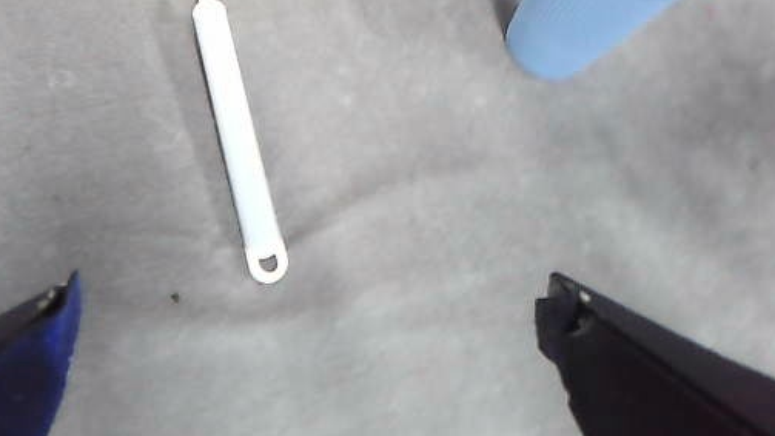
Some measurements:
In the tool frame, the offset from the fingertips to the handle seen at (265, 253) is 25 mm to the left, 101 mm down and 205 mm forward.
